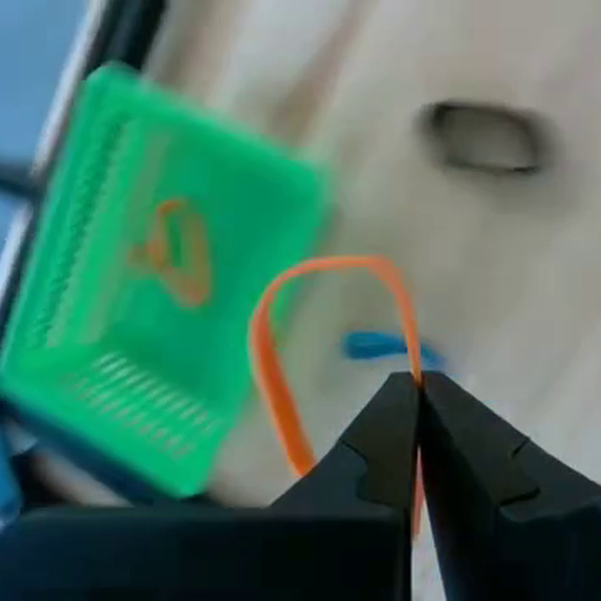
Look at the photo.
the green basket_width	4 inches
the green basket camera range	12 inches
